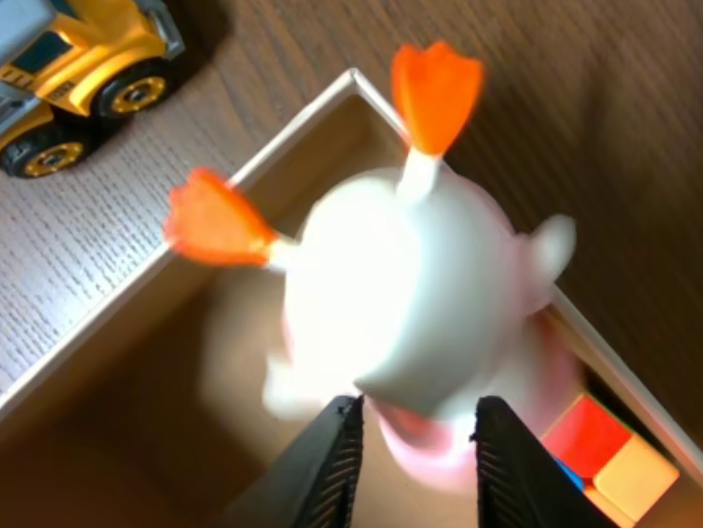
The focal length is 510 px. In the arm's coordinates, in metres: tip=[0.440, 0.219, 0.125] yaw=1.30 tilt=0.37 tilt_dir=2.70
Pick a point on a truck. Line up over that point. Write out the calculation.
Truck: at (51, 40)
Where the gripper would land: (397, 307)
Offset right in the picture ≈ -0.110 m
Offset up in the picture ≈ 0.095 m
Picture right, in the arm's axes = (cos(yaw), sin(yaw)) = (cos(1.30), sin(1.30)) = (0.267, 0.964)
Picture up, in the arm's axes = (-sin(yaw), cos(yaw)) = (-0.964, 0.267)
Move = offset right × picture right + offset up × picture up = -0.110 × (0.267, 0.964) + 0.095 × (-0.964, 0.267) = (-0.121, -0.081) m
New position = tip + move = (0.440, 0.219) + (-0.121, -0.081) = (0.319, 0.138) m
Distance to move = √((-0.121)² + (-0.081)²) = 0.146 m
Lined up already (within 0.02 m)? 0.146 ≥ 0.02, so no
